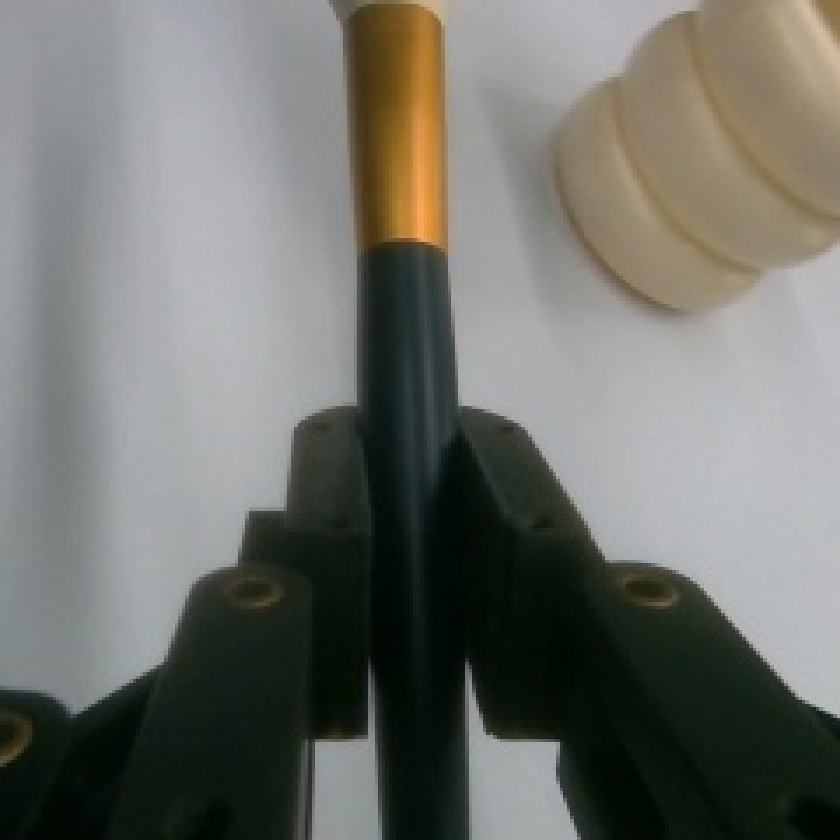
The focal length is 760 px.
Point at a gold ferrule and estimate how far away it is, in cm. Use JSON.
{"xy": [400, 215], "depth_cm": 9.8}
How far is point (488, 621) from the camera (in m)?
0.08
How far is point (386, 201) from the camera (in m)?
0.10
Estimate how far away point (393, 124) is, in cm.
9.9
